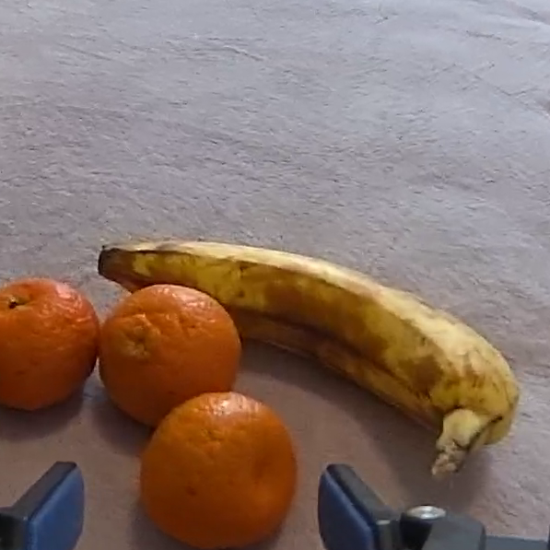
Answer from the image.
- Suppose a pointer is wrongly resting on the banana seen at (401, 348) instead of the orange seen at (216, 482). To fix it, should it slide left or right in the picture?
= left
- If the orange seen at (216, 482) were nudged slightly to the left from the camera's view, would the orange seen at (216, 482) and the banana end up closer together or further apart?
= further apart
